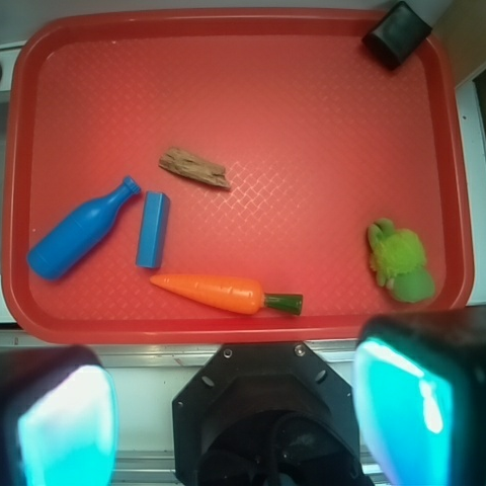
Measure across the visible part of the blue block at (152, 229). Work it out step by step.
Real span ≈ 6.3 cm
Edge pixels: (147, 268), (158, 192)
Span in the image = √((158 − 147)² + (268 − 192)²) = 77 px
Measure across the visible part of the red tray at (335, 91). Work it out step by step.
Real span ≈ 42.8 cm
Edge pixels: (5, 176), (465, 176)
Span in the image = 465 − 5 = 460 px
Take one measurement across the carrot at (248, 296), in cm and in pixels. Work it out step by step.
Real span ≈ 11.9 cm
Edge pixels: (160, 286), (301, 302)
Span in the image = √((301 − 160)² + (302 − 286)²) = 142 px
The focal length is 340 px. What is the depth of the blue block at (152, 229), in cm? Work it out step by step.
Distance = focal length × real span ÷ span in the image = 340 × 6.3 ÷ 77 = 27.8 cm
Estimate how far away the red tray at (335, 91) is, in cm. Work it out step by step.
Distance = focal length × real span ÷ span in the image = 340 × 42.8 ÷ 460 = 31.6 cm
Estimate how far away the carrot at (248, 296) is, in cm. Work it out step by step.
Distance = focal length × real span ÷ span in the image = 340 × 11.9 ÷ 142 = 28.5 cm
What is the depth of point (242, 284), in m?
0.276
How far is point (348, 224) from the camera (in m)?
0.306
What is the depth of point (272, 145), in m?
0.312
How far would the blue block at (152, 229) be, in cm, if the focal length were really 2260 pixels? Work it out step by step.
Distance = focal length × real span ÷ span in the image = 2260 × 6.3 ÷ 77 = 184.9 cm
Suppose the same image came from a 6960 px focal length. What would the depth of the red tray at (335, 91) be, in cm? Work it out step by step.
Distance = focal length × real span ÷ span in the image = 6960 × 42.8 ÷ 460 = 647.6 cm
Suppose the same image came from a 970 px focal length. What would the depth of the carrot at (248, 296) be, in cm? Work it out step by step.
Distance = focal length × real span ÷ span in the image = 970 × 11.9 ÷ 142 = 81.3 cm
